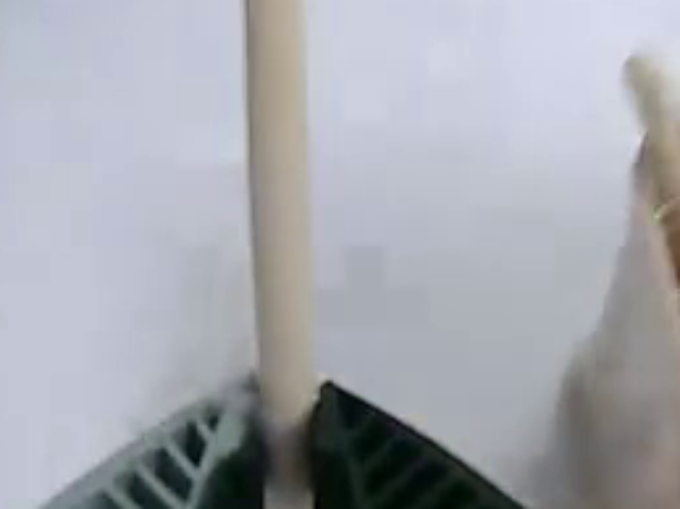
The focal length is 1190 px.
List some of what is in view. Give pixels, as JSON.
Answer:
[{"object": "wooden chopstick", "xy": [271, 153]}, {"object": "basket", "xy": [657, 439]}]

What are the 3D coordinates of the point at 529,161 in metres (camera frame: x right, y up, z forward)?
(0.053, 0.026, 0.337)

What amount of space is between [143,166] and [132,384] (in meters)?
0.064

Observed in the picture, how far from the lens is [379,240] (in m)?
0.335

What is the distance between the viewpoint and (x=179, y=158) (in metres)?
0.347

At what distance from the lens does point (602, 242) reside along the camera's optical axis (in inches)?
12.99

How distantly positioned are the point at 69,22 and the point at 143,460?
264mm

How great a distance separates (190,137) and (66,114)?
3.9 cm

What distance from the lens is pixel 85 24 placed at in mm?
361

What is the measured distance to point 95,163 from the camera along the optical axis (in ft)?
1.146

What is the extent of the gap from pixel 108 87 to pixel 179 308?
0.236ft

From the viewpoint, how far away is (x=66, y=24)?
0.361m

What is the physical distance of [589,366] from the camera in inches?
12.08

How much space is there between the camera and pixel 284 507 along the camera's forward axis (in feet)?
0.478

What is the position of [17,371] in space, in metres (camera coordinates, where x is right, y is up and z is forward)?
(-0.091, -0.033, 0.337)
